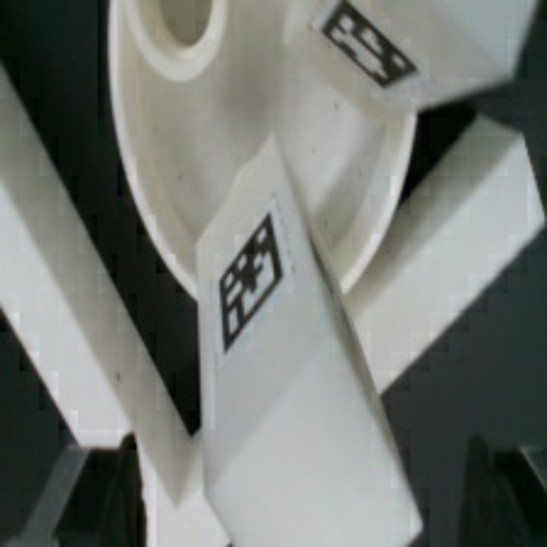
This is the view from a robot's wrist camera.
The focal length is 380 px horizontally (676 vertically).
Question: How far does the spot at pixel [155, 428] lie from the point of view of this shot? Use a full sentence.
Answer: Along the camera's viewing axis, the spot at pixel [155, 428] is 6.4in out.

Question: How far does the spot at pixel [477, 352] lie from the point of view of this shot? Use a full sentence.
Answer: Along the camera's viewing axis, the spot at pixel [477, 352] is 7.0in out.

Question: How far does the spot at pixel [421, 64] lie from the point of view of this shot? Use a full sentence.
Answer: Along the camera's viewing axis, the spot at pixel [421, 64] is 3.3in out.

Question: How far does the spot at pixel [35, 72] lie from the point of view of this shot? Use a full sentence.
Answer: Along the camera's viewing axis, the spot at pixel [35, 72] is 6.0in out.

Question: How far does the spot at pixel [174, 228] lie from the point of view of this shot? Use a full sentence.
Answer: Along the camera's viewing axis, the spot at pixel [174, 228] is 5.6in out.

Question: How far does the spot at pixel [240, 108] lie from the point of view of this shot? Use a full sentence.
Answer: Along the camera's viewing axis, the spot at pixel [240, 108] is 5.8in out.

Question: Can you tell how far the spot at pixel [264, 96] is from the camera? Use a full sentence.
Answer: The distance from the camera to the spot at pixel [264, 96] is 5.8in.

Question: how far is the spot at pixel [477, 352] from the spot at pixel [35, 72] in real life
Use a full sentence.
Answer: The segment joining the spot at pixel [35, 72] and the spot at pixel [477, 352] has a length of 7.9in.

